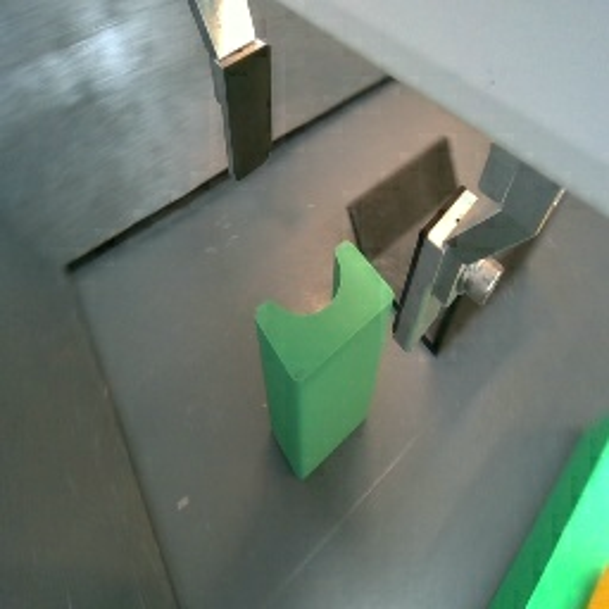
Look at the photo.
I'm trying to figure out if point x=55, y=441 or point x=541, y=358 is closer to the camera. Which? Use a full sentence.
Of point x=55, y=441 and point x=541, y=358, the one in front from the camera's view is point x=55, y=441.
Check if point x=434, y=467 is closer to camera than point x=203, y=134.
Yes
Estimate the camera's range to point x=576, y=353. A rough figure will do. Use a full sentence.
The range from the camera to point x=576, y=353 is 278 mm.
Give me the direct distance from point x=541, y=358 to point x=576, y=353. A rough figure will do. Use a full sentence.
The straight-line distance between point x=541, y=358 and point x=576, y=353 is 28 mm.
depth from camera for point x=386, y=417
A rough figure will do. Use a full sentence.
The distance between the lens and point x=386, y=417 is 257 mm.
how far between point x=170, y=529 and point x=386, y=417
A rough figure will do. Use a full sentence.
The straight-line distance between point x=170, y=529 and point x=386, y=417 is 149 mm.
